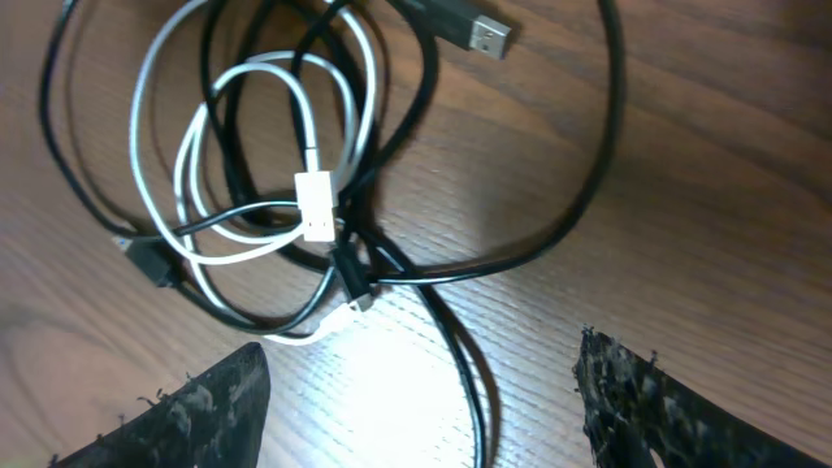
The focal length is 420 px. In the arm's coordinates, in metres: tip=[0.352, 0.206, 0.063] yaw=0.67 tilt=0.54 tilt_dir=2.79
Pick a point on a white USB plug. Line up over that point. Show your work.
White USB plug: pixel (316, 190)
Going straight down, the gripper lands at: (469, 327)
Gap right in the image ≈ -0.051 m
Gap up in the image ≈ 0.051 m
Image right, in the arm's axes = (cos(yaw), sin(yaw)) = (cos(0.67), sin(0.67)) = (0.784, 0.621)
Image up, in the arm's axes = (-sin(yaw), cos(yaw)) = (-0.621, 0.784)
Move = gap right × image right + gap up × image up = -0.051 × (0.784, 0.621) + 0.051 × (-0.621, 0.784) = (-0.072, 0.008) m
New position = tip + move = (0.352, 0.206) + (-0.072, 0.008) = (0.280, 0.214) m
Length of the move = √((-0.072)² + 0.008²) = 0.072 m
Already lined up (within 0.02 m)? 0.072 ≥ 0.02, so no
